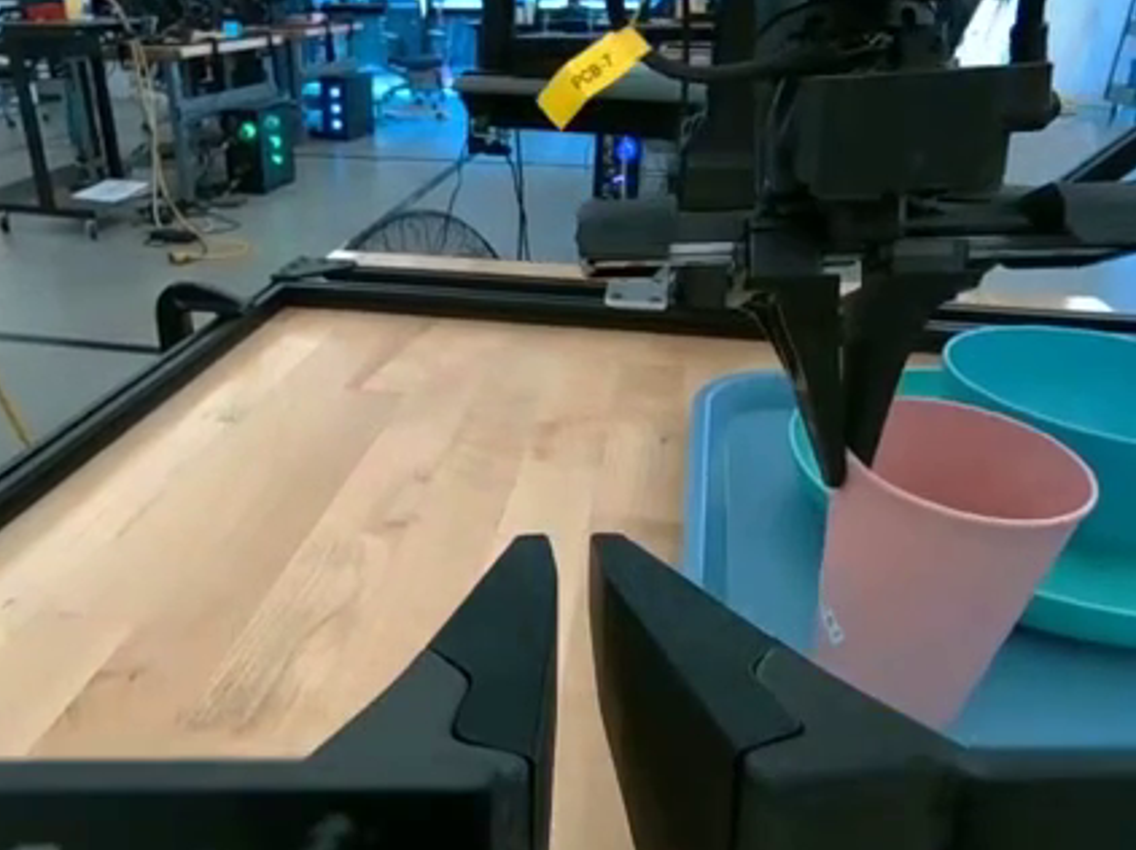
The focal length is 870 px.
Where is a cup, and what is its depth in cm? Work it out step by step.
Position in the image: (954, 520)
Endpoints: (841, 489), (1024, 608)
Size in pixels = √((1024 − 841)² + (608 − 489)²) = 218 px
Real size ≈ 7.1 cm
Distance = focal length × real size ÷ size in pixels = 870 × 7.1 ÷ 218 = 28.3 cm
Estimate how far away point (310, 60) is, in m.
4.95
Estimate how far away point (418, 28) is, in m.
4.79
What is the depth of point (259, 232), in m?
3.87
